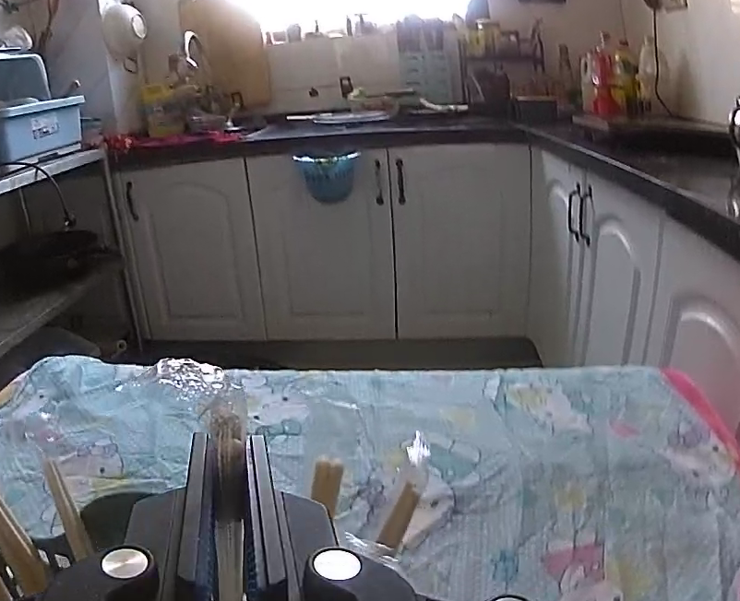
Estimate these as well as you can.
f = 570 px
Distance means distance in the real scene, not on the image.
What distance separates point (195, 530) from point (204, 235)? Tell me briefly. That's roughly 1.66 meters.
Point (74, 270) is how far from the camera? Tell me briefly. It's about 1.45 meters away.
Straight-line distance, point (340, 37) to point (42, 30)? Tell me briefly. Somewhere around 1.08 meters.
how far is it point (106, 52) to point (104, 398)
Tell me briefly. Approximately 1.62 meters.
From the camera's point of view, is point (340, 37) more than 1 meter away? Yes.
